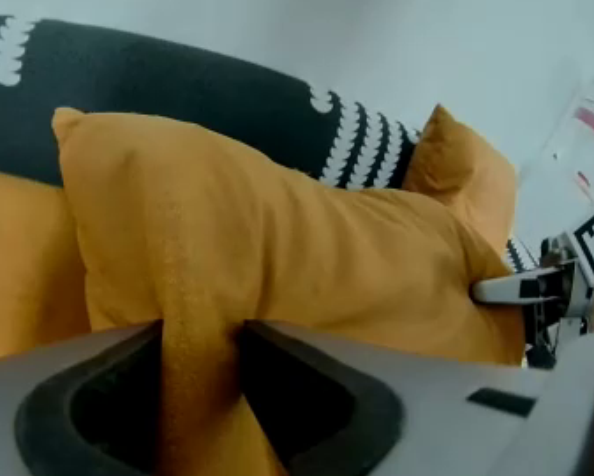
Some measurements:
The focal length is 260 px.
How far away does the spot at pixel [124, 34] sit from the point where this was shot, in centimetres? Maybe 23.9 centimetres.
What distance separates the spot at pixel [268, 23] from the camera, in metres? Close to 0.335 metres.
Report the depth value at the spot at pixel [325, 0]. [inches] The camera is 13.4 inches from the spot at pixel [325, 0].
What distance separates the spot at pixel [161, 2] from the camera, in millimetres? The camera is 245 millimetres from the spot at pixel [161, 2].
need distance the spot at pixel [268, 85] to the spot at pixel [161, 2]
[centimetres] It comes to 20.4 centimetres.
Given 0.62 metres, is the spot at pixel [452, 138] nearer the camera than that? Yes
